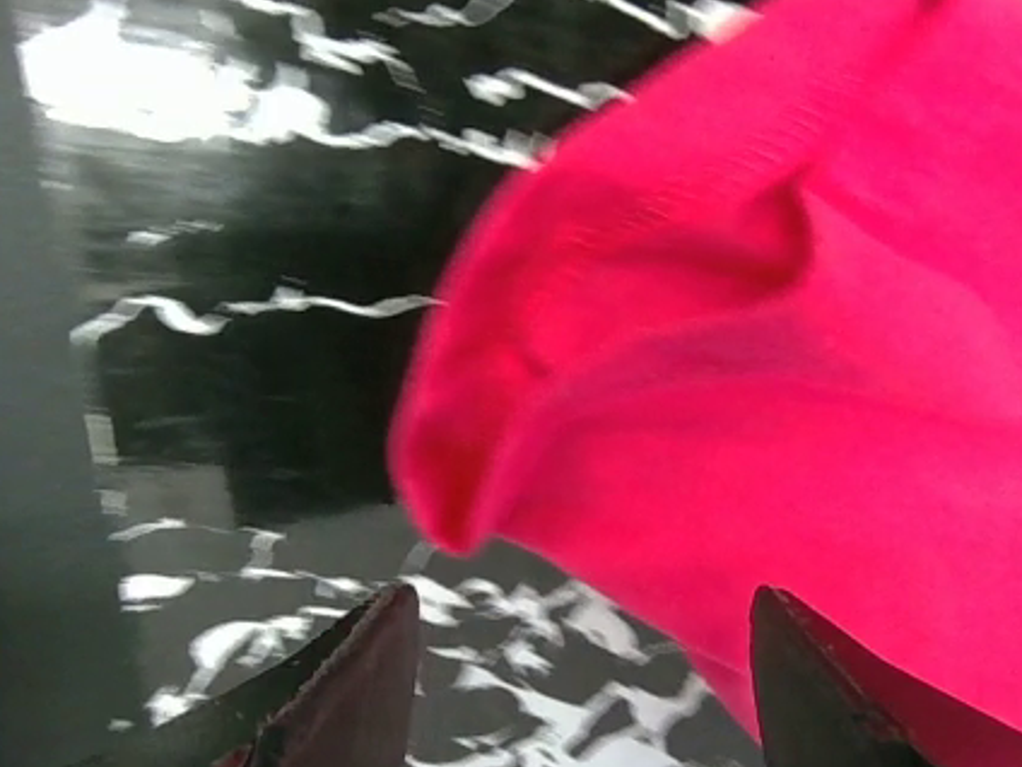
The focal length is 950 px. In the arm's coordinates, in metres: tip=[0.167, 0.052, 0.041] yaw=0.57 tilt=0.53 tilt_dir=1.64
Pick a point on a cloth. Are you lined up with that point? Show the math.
Cloth: at (931, 319)
Where the gripper would land: (542, 537)
Gap right in the image ≈ 0.071 m
Gap up in the image ≈ 0.037 m
Image right, in the arm's axes = (cos(yaw), sin(yaw)) = (cos(0.57), sin(0.57)) = (0.842, 0.540)
Image up, in the arm's axes = (-sin(yaw), cos(yaw)) = (-0.540, 0.842)
Move = gap right * image right + gap up * image up = 0.071 * (0.842, 0.540) + 0.037 * (-0.540, 0.842) = (0.040, 0.069) m
Target = tip + move = (0.167, 0.052) + (0.040, 0.069) = (0.207, 0.121) m
Length of the move = sqrt(0.040^2 + 0.069^2) = 0.080 m
Lined up (within 0.02 m)? 0.080 >= 0.02, so no
